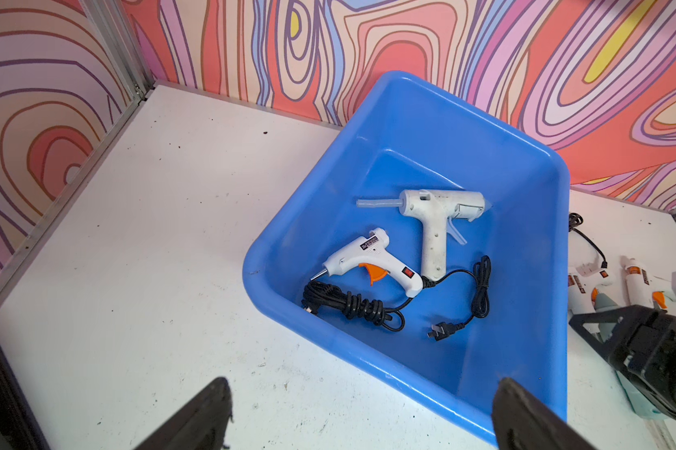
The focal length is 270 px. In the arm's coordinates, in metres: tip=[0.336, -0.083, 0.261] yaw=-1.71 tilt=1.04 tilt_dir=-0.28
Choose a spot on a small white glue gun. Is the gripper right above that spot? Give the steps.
Small white glue gun: at (366, 252)
Spot straight below the gripper: (309, 410)
Error right in the picture ~ 0.057 m
Error up in the picture ~ 0.176 m
Picture right, in the arm's axes = (cos(yaw), sin(yaw)) = (cos(-1.71), sin(-1.71)) = (-0.139, -0.990)
Picture up, in the arm's axes = (-sin(yaw), cos(yaw)) = (0.990, -0.139)
Move = error right * picture right + error up * picture up = 0.057 * (-0.139, -0.990) + 0.176 * (0.990, -0.139) = (0.166, -0.081) m
Goal = tip + move = (0.336, -0.083) + (0.166, -0.081) = (0.502, -0.164) m
Length of the move = sqrt(0.166**2 + (-0.081)**2) = 0.185 m
Lined up (within 0.02 m)? 0.185 >= 0.02, so no
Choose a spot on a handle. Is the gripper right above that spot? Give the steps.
Handle: at (434, 229)
Spot straight below the gripper: (309, 410)
Error right in the picture ~ 0.164 m
Error up in the picture ~ 0.226 m
Picture right, in the arm's axes = (cos(yaw), sin(yaw)) = (cos(-1.71), sin(-1.71)) = (-0.139, -0.990)
Picture up, in the arm's axes = (-sin(yaw), cos(yaw)) = (0.990, -0.139)
Move = error right * picture right + error up * picture up = 0.164 * (-0.139, -0.990) + 0.226 * (0.990, -0.139) = (0.201, -0.194) m
Goal = tip + move = (0.336, -0.083) + (0.201, -0.194) = (0.537, -0.277) m
Length of the move = sqrt(0.201**2 + (-0.194)**2) = 0.279 m
Lined up (within 0.02 m)? 0.279 >= 0.02, so no
